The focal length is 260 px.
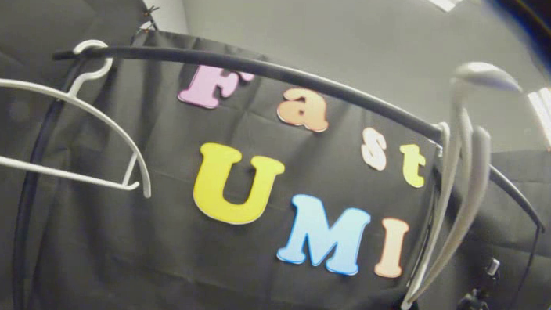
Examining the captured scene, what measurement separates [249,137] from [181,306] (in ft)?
2.707

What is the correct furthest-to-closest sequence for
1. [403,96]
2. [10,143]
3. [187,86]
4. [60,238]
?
1. [403,96]
2. [187,86]
3. [60,238]
4. [10,143]

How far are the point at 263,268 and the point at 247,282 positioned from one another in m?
0.084

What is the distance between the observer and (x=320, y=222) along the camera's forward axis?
1.004 m

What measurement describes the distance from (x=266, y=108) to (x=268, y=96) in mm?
72

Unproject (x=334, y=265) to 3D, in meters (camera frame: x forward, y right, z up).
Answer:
(0.969, 0.286, -0.518)

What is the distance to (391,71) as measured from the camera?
221.1 centimetres

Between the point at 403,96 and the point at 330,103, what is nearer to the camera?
the point at 330,103

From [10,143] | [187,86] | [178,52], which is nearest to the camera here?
[178,52]

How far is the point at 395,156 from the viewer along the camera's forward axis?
1.267 metres

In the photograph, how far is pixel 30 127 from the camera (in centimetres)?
51.5

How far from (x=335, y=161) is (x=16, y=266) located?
1155 millimetres

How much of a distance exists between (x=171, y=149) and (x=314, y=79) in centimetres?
84.8

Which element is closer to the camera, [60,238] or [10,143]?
[10,143]

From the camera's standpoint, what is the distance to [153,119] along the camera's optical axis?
37.84 inches

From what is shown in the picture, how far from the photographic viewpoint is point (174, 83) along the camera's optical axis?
104.3cm

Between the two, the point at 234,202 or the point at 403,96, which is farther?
the point at 403,96

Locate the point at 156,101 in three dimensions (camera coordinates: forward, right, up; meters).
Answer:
(0.994, -0.501, 0.289)

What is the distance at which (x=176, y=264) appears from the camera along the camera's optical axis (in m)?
0.772

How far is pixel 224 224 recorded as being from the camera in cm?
88.7

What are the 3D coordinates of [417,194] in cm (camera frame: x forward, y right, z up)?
(125.7, 83.7, -20.0)

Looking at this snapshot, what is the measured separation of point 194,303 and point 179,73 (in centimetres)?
113.7

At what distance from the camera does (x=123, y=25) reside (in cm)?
87.9
